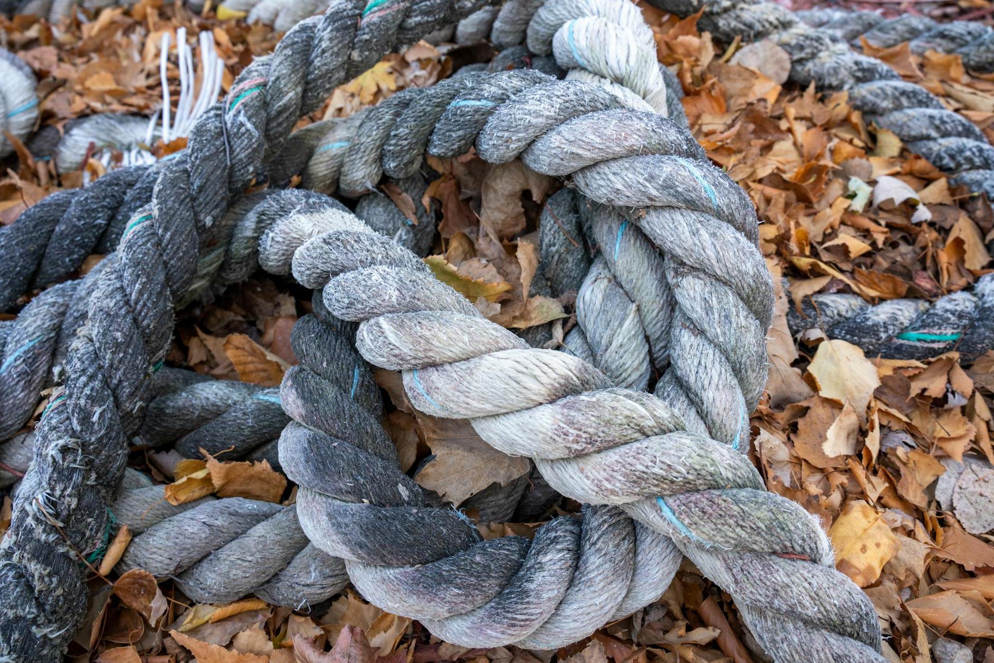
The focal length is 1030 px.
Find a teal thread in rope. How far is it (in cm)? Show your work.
Location: (928, 336)
Endpoints: (898, 335), (961, 336)
Size in the image = sqrt((961 - 898)^2 + (336 - 335)^2) = 63 px
Physical size ≈ 6.0 cm
Distance from the camera = focal length * physical size / size in the image = 1030 * 6.0 / 63 = 98.1 cm
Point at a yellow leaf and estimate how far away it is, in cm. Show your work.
Location: (465, 281)
Endpoints: (424, 261), (500, 294)
Size in the image = sqrt((500 - 424)^2 + (294 - 261)^2) = 83 px
Physical size ≈ 7.5 cm
Distance from the camera = focal length * physical size / size in the image = 1030 * 7.5 / 83 = 93.1 cm
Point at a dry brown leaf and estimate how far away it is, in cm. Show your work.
Location: (463, 460)
Endpoints: (424, 441), (514, 479)
Size in the image = sqrt((514 - 424)^2 + (479 - 441)^2) = 98 px
Physical size ≈ 8.0 cm
Distance from the camera = focal length * physical size / size in the image = 1030 * 8.0 / 98 = 84.1 cm
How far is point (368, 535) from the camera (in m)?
0.77
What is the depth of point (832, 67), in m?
1.20
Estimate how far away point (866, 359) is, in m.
0.97
